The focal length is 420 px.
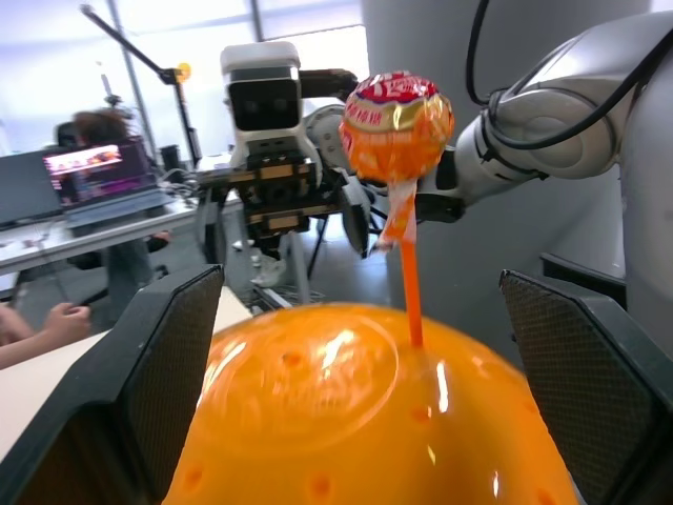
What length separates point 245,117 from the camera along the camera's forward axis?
270 millimetres

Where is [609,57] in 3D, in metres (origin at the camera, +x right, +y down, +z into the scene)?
(0.163, -0.118, 0.243)

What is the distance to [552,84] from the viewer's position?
267mm

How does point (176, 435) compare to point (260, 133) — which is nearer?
point (176, 435)

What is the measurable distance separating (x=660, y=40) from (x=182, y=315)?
0.925 feet

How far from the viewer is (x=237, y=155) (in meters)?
0.284

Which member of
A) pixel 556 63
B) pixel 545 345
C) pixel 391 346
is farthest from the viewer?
pixel 556 63

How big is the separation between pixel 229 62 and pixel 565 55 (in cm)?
22.2

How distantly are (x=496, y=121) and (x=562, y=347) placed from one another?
0.882ft

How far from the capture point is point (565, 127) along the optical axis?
0.866 ft

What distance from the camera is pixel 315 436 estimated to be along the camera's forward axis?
124 mm

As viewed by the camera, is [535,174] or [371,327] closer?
[371,327]

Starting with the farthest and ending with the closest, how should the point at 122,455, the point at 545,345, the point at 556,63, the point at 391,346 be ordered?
1. the point at 556,63
2. the point at 391,346
3. the point at 545,345
4. the point at 122,455

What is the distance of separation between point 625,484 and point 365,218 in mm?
214

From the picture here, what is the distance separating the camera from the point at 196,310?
8.3cm

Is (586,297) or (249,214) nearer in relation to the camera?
(586,297)

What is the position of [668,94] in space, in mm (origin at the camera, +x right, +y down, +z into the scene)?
(174, -84, 213)

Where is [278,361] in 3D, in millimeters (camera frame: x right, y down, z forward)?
(-21, 39, 151)

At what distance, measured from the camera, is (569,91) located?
10.21 inches

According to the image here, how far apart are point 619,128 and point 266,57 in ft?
0.725

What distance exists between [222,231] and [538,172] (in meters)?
0.243

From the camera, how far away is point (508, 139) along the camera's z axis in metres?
0.298

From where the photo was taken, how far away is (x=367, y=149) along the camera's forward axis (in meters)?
0.178
